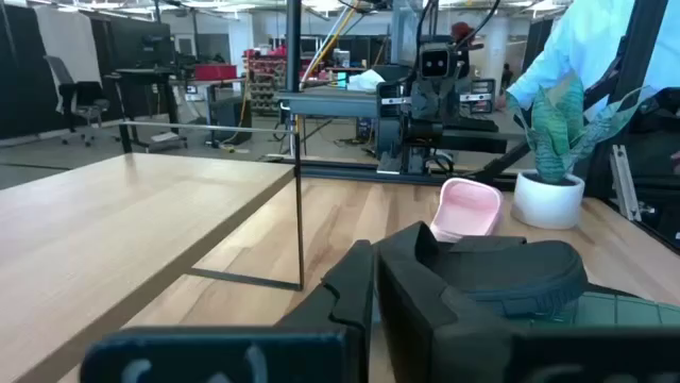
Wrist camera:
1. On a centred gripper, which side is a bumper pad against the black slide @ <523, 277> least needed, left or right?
left
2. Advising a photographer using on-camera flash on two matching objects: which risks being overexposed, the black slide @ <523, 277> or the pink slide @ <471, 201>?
the black slide
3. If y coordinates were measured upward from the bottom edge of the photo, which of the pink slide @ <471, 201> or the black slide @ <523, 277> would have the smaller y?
the black slide
